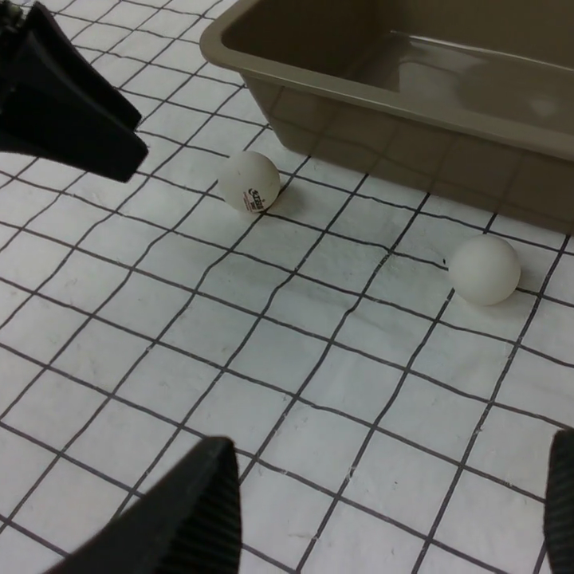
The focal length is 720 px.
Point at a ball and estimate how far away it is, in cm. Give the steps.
Position in the image: (484, 265)
Edge pixels: (453, 286), (517, 254)
Apparent size = sqrt((517 - 453)^2 + (286 - 254)^2) = 72 px
Real size ≈ 3.9 cm
Distance from the camera = focal length * real size / apparent size = 720 * 3.9 / 72 = 39.0 cm
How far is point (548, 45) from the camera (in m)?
0.551
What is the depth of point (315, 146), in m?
0.501
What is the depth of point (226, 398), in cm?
39.1
